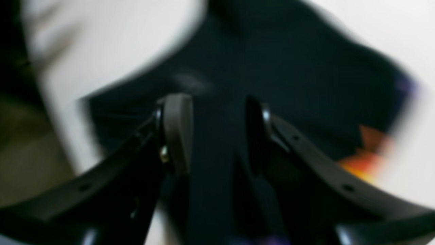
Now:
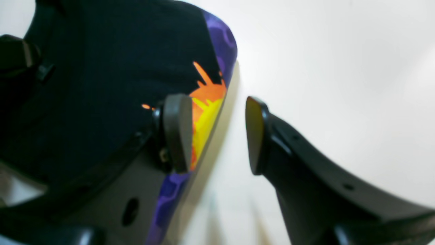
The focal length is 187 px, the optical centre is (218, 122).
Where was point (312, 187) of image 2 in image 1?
on the gripper
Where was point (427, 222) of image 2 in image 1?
on the gripper
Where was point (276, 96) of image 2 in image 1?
[413, 169]
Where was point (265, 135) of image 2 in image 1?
on the gripper
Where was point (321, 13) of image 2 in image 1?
out of view
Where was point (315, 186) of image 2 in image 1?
on the gripper
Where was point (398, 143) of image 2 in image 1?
out of view
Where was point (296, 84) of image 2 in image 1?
out of view
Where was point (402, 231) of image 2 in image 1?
on the gripper
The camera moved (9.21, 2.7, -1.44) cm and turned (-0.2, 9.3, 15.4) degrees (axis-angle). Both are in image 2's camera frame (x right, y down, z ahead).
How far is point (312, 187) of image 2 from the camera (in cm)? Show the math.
Match in image 1: it moves with the camera, so can't triangulate
Estimated depth ≈ 6.1 cm
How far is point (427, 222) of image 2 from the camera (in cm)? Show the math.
Match in image 1: it moves with the camera, so can't triangulate
Estimated depth ≈ 4.0 cm
